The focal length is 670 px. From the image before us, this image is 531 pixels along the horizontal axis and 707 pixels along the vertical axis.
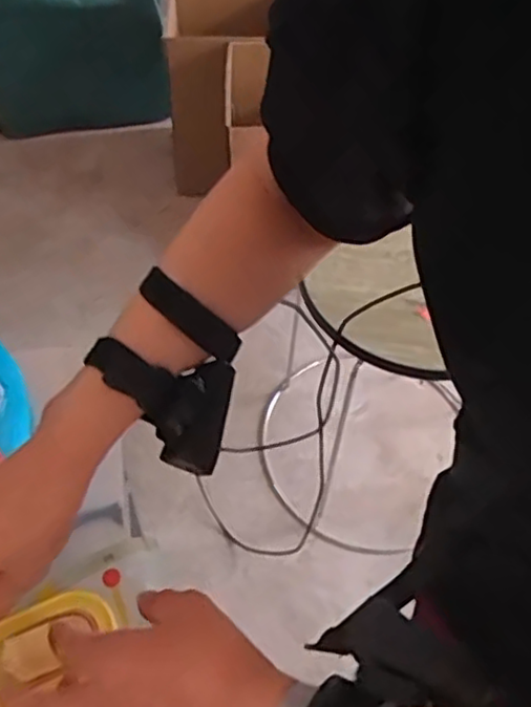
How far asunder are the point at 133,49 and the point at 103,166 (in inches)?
12.65

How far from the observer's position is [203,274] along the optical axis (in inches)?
16.47

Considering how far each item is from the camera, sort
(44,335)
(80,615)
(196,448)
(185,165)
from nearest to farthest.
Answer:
(196,448) < (80,615) < (44,335) < (185,165)

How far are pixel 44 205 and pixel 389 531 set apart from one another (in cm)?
108.4

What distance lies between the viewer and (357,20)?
0.857 ft

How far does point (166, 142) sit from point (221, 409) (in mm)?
1445

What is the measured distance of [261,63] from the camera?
1.27 metres

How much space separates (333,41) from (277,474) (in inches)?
36.83

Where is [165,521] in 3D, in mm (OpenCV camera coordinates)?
(-157, 256, 1090)

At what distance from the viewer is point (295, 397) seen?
3.962 feet

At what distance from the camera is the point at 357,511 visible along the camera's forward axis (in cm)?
111.1

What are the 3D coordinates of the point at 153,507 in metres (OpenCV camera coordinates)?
(-0.176, 0.235, 1.092)

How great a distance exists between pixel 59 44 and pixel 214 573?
4.097 feet

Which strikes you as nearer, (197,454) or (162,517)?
(197,454)

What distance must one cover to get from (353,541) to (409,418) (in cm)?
25.4

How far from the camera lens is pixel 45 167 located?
5.481 feet

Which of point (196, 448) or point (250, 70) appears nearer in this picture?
point (196, 448)

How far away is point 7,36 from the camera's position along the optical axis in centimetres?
143.9

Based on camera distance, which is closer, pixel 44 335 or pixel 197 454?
pixel 197 454

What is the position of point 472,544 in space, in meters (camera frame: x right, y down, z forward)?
(0.123, 0.111, 0.427)

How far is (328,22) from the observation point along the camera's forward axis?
0.27 meters

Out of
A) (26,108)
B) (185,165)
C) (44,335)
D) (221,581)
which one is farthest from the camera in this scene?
(26,108)

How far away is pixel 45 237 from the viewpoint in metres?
1.52
